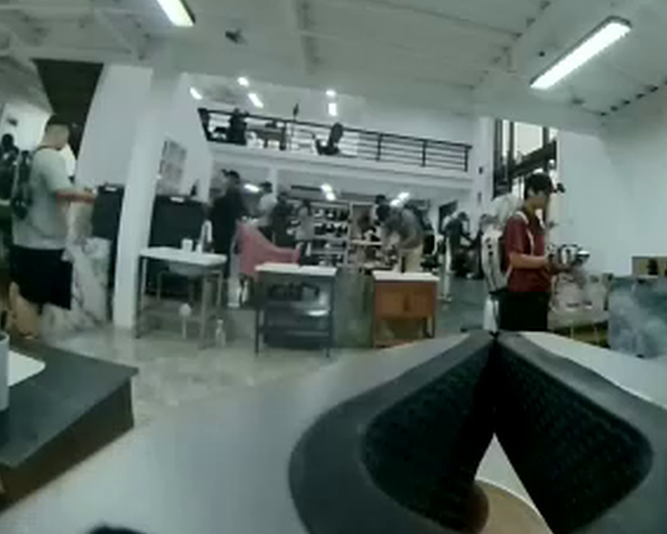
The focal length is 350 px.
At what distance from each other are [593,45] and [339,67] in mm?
2665

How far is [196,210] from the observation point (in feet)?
12.765

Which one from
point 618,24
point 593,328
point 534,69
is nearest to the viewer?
point 618,24

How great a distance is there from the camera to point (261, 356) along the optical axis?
3.403 meters

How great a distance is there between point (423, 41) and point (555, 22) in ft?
4.019

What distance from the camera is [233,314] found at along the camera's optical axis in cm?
387.5

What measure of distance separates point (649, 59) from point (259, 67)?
13.252 feet

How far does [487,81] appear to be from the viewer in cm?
314.2

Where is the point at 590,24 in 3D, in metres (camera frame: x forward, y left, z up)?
(1.753, -1.855, 1.821)

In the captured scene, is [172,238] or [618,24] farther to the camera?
[172,238]

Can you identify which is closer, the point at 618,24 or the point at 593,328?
the point at 618,24

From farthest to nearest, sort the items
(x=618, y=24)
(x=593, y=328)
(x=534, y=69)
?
1. (x=593, y=328)
2. (x=534, y=69)
3. (x=618, y=24)

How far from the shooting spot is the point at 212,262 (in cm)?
358.1

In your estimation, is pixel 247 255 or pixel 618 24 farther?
pixel 247 255

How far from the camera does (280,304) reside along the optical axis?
3.857 meters

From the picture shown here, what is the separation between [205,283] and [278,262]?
84.4cm

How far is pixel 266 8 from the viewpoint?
2635 millimetres

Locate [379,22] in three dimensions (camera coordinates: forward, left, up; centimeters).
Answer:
(254.3, -23.8, 201.1)

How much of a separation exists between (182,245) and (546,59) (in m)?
4.041

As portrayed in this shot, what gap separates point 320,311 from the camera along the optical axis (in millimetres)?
3832

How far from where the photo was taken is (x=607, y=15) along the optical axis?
157.8 centimetres

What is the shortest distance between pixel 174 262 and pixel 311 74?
7.473ft

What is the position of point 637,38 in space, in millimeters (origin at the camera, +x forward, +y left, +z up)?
(1707, -2371, 1795)
